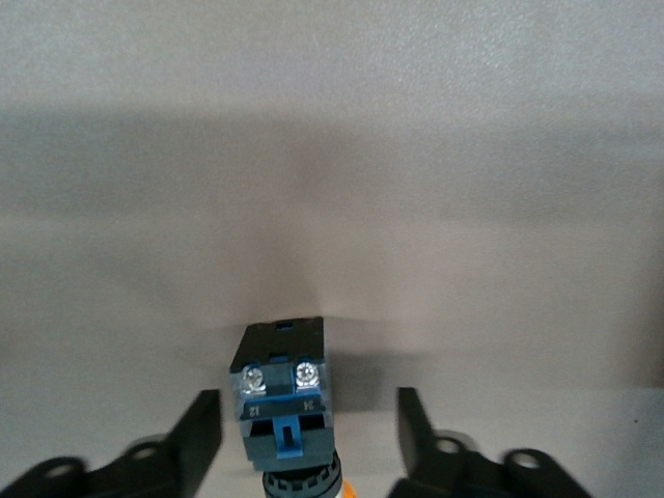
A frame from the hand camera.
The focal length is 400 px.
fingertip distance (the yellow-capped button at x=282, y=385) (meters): 0.045
